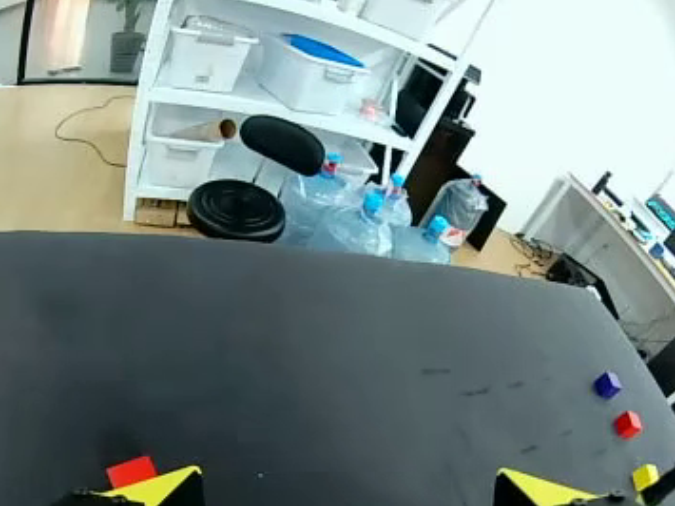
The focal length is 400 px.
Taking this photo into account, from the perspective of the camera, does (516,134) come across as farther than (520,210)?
No

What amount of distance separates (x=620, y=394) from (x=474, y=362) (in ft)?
1.179

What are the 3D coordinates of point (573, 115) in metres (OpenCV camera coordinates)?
(1.544, -1.001, 2.250)

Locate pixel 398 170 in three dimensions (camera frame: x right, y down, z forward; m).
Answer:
(0.266, -0.374, 1.753)

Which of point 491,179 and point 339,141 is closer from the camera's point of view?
point 339,141

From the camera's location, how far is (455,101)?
6.159ft

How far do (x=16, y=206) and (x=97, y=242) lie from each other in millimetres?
1463

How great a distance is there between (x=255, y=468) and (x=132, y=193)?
1.437 m

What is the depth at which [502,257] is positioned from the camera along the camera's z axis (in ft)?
8.065

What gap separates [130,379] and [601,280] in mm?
3069

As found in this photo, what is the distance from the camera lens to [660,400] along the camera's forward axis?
59.6 centimetres

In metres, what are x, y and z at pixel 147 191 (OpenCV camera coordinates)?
(-0.734, -0.266, 1.431)

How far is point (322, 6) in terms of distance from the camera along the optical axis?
1221 millimetres

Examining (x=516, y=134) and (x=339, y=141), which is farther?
(x=516, y=134)

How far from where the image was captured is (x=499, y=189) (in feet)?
8.433

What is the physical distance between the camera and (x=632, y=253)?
8.166 feet

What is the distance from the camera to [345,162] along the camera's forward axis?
181.8 cm

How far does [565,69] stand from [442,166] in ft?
3.939

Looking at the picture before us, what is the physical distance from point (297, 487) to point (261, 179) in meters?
1.317

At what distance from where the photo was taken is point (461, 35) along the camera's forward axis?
6.384 ft

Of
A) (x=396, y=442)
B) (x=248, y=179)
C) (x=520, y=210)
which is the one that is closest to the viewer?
(x=396, y=442)

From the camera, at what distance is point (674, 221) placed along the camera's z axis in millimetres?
2315

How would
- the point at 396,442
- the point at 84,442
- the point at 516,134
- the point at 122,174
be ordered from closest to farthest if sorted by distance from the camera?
the point at 84,442 < the point at 396,442 < the point at 122,174 < the point at 516,134
